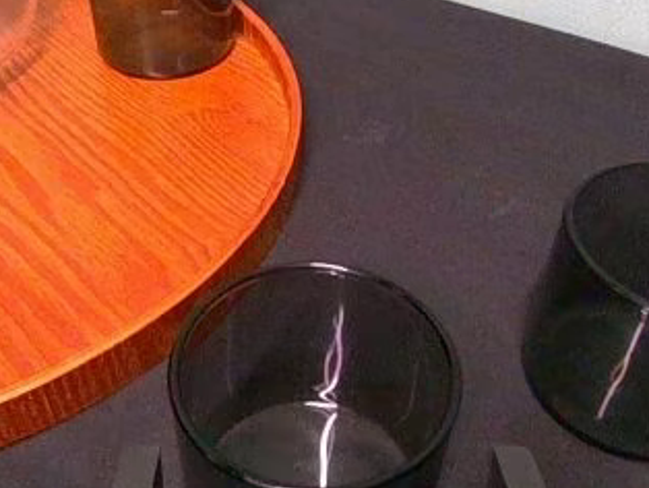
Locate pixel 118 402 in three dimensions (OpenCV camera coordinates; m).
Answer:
(-0.061, 0.047, 0.241)

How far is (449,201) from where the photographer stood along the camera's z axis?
31.5 cm

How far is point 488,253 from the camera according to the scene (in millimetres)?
295

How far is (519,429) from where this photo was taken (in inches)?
9.47

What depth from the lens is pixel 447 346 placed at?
0.638 ft

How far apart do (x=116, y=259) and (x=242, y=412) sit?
0.078m

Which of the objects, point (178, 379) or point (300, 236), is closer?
point (178, 379)

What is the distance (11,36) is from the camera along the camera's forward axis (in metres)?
0.350

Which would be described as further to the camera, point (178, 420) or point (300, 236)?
point (300, 236)

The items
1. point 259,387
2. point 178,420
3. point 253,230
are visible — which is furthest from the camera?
point 253,230

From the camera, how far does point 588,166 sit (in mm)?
335

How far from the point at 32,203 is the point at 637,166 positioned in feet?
0.687

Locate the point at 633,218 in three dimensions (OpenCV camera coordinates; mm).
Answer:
(94, -8, 250)

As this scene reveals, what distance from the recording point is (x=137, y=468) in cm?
17.2

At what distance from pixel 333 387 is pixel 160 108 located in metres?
0.167

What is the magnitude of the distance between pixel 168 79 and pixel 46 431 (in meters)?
0.185

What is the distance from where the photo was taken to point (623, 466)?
232mm

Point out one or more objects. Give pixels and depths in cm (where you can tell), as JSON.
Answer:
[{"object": "glass", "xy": [315, 362]}, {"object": "tray", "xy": [46, 238], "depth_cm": 28.6}, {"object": "table", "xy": [459, 133], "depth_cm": 35.0}]
